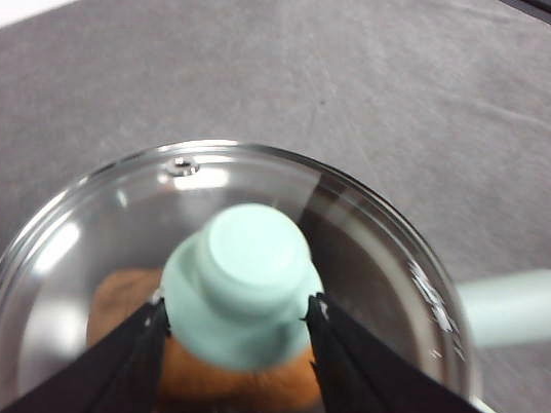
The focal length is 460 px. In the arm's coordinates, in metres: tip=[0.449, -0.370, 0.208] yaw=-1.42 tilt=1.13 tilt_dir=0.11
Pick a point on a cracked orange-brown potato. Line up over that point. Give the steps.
Cracked orange-brown potato: at (286, 386)
Spot straight below the gripper: (238, 291)
Error right in the image ≈ 0.017 m
Error up in the image ≈ -0.014 m
Image right, in the arm's axes = (cos(yaw), sin(yaw)) = (cos(-1.42), sin(-1.42)) = (0.150, -0.989)
Image up, in the arm's axes = (-sin(yaw), cos(yaw)) = (0.989, 0.150)
Move = error right × image right + error up × image up = 0.017 × (0.150, -0.989) + (-0.014) × (0.989, 0.150) = (-0.011, -0.019) m
New position = tip + move = (0.449, -0.370) + (-0.011, -0.019) = (0.438, -0.389) m
Length of the move = √((-0.011)² + (-0.019)²) = 0.022 m
Lined up before moving (within 0.02 m)? 0.022 ≥ 0.02, so no
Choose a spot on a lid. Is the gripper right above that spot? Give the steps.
Lid: at (122, 217)
Spot straight below the gripper: (238, 291)
Error right in the image ≈ -0.043 m
Error up in the image ≈ 0.049 m
Image right, in the arm's axes = (cos(yaw), sin(yaw)) = (cos(-1.42), sin(-1.42)) = (0.150, -0.989)
Image up, in the arm's axes = (-sin(yaw), cos(yaw)) = (0.989, 0.150)
Move = error right × image right + error up × image up = -0.043 × (0.150, -0.989) + 0.049 × (0.989, 0.150) = (0.042, 0.050) m
New position = tip + move = (0.449, -0.370) + (0.042, 0.050) = (0.491, -0.320) m
Length of the move = √(0.042² + 0.050²) = 0.065 m
Lined up (within 0.02 m)? 0.065 ≥ 0.02, so no
